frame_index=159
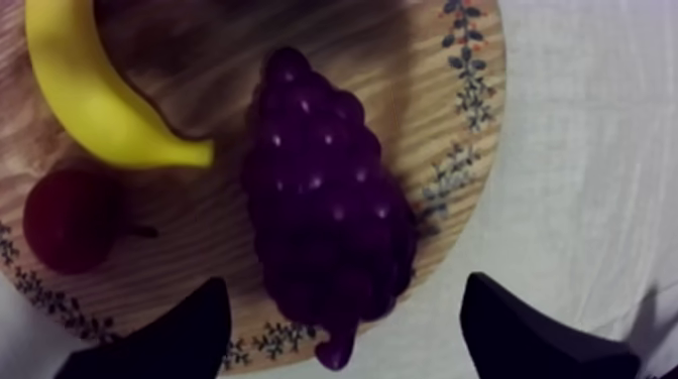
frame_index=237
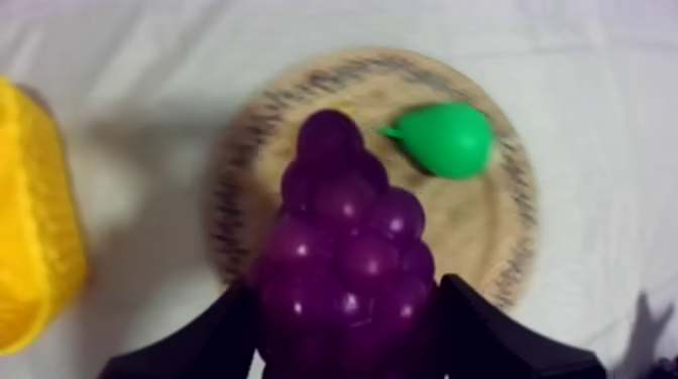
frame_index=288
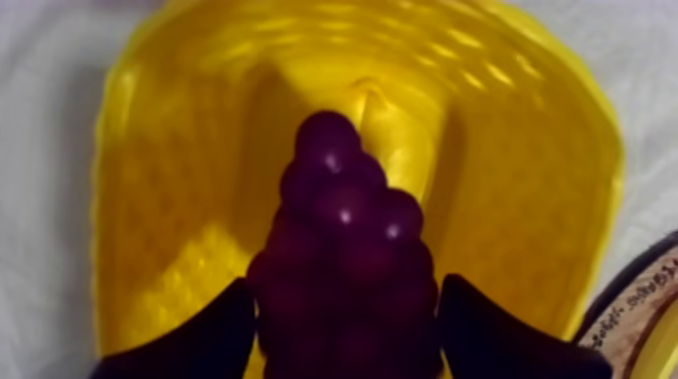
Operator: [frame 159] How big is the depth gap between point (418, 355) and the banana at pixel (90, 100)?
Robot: Approx. 10.8 cm
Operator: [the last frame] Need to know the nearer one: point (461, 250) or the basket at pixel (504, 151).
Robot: The basket at pixel (504, 151)
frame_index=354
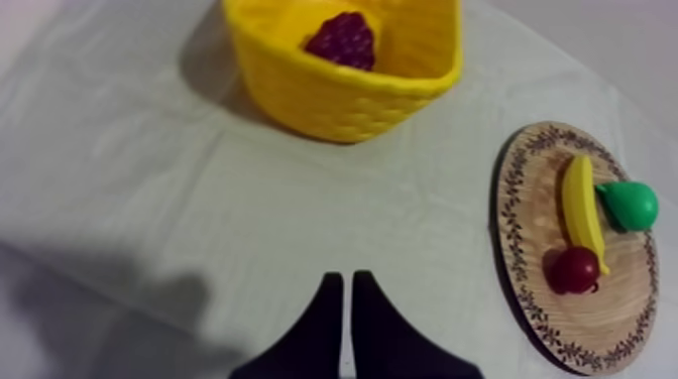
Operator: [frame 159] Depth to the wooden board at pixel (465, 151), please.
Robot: Approx. 19.4 cm
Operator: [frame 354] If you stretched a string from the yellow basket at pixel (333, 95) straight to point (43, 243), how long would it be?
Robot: Approx. 26.7 cm
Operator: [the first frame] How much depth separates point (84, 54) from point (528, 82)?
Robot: Approx. 6.9 cm
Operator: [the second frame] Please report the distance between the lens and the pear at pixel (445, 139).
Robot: Approx. 33.2 cm
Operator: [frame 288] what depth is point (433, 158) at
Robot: Approx. 22.7 cm
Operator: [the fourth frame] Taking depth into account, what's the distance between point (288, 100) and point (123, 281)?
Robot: Approx. 19.4 cm
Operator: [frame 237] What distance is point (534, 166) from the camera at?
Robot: Approx. 39.5 cm
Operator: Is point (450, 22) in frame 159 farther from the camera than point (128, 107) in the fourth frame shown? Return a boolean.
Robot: False
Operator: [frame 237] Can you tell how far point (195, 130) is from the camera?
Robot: Approx. 34.8 cm
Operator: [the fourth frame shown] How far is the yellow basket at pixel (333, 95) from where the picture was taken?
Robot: Approx. 27.8 cm
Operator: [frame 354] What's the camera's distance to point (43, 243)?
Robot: Approx. 25.4 cm
